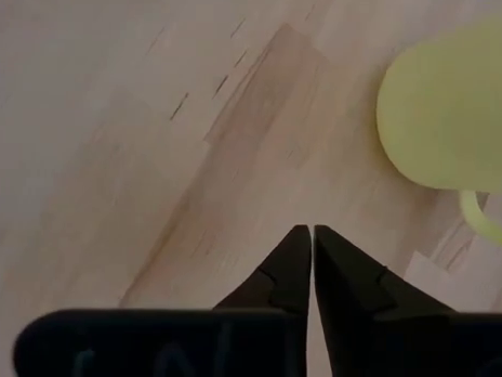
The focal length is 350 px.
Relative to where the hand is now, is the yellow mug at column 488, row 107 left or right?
Right, judging by the image.

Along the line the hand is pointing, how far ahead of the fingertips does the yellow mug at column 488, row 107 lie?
That'd be 40 millimeters.

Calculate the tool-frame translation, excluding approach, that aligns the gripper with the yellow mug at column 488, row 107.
Shift 68 millimeters right and 38 millimeters up.

